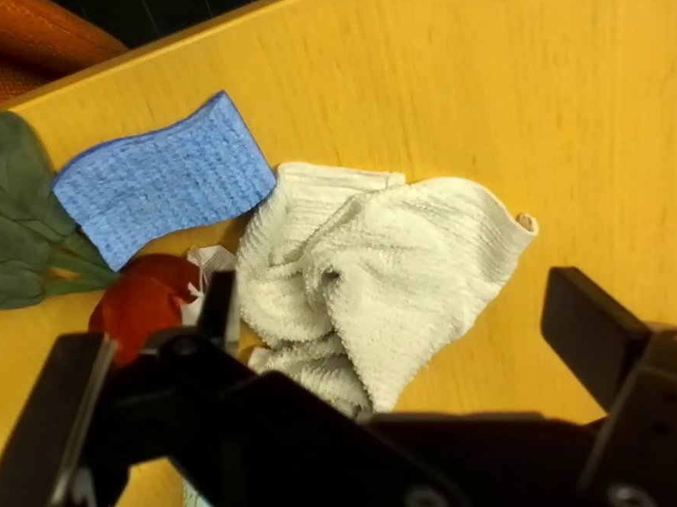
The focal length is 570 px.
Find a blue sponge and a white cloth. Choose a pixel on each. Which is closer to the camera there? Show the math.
Blue sponge: at (165, 180), depth ≈ 31.2 cm
White cloth: at (393, 261), depth ≈ 34.9 cm
Compare the depths: 31.2 < 34.9
Closer to the camera: blue sponge
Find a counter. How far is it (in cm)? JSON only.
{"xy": [631, 107], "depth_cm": 36.9}
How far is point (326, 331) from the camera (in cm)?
36.2
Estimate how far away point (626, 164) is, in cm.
39.0
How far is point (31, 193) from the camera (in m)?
0.31
